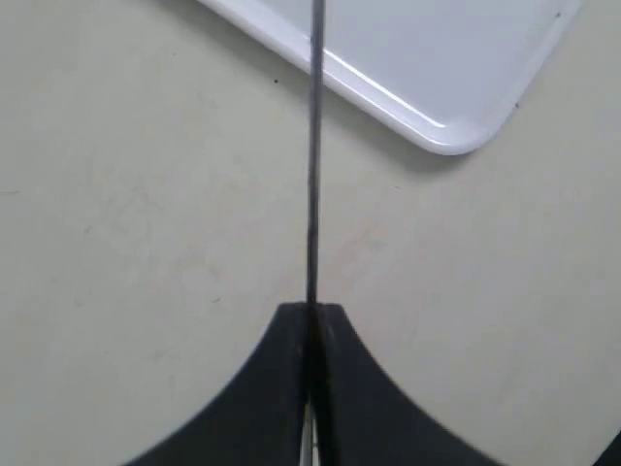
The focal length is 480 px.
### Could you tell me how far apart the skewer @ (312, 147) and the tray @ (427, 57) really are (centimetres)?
Around 8.1 cm, point to point.

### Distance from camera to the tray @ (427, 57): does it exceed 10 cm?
Yep

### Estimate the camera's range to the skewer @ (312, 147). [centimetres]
The depth is 27.4 cm.

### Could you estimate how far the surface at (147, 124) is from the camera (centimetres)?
I'd estimate 27.1 cm.

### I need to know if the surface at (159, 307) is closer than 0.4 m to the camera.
Yep

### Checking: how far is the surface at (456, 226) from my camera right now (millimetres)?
About 282 mm from the camera.

